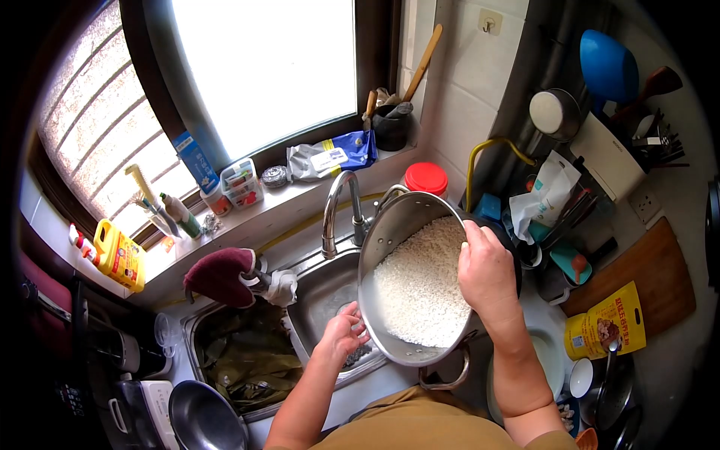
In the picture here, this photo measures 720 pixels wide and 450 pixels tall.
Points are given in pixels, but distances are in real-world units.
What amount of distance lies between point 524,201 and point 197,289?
0.772 m

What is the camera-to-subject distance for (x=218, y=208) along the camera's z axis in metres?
0.515

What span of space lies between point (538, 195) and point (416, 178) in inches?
12.80

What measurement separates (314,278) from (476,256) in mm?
545

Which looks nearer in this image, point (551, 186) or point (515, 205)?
point (551, 186)

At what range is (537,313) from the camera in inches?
21.19

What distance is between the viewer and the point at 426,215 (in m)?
0.517

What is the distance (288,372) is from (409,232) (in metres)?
0.502

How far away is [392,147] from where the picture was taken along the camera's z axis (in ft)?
2.200

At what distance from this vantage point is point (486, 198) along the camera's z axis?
0.620 m

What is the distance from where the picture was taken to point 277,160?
1.923 feet

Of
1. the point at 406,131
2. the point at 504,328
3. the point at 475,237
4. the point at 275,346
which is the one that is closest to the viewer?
the point at 504,328

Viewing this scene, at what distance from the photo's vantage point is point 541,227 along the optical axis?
0.501 m

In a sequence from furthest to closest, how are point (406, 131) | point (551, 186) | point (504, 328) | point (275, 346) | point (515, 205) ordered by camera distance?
point (406, 131), point (275, 346), point (515, 205), point (551, 186), point (504, 328)

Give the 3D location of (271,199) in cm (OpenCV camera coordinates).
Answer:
(-27.8, -9.3, 58.6)

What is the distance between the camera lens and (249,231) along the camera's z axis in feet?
1.887

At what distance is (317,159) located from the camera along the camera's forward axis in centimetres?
60.6

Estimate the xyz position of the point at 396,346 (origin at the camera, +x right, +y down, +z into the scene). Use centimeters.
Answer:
(5.0, 23.3, 43.8)

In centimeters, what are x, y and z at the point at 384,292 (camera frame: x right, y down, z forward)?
(2.8, 13.6, 52.7)

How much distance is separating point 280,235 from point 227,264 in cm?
26.1

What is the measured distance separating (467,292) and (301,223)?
1.798 feet
